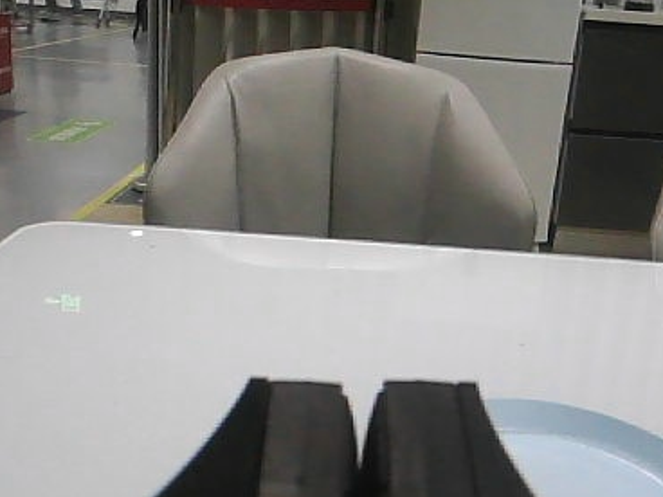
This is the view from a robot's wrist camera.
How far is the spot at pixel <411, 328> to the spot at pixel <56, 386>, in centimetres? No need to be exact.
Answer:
That's roughly 28 centimetres.
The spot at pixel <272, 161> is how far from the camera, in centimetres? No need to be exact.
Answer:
Depth: 119 centimetres.
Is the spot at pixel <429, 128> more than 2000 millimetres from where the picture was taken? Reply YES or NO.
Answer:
NO.
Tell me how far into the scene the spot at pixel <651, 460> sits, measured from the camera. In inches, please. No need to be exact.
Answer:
Roughly 21 inches.
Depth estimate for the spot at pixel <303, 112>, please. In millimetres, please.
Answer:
Roughly 1213 millimetres from the viewpoint.
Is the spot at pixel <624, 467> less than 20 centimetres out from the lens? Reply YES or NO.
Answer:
NO.
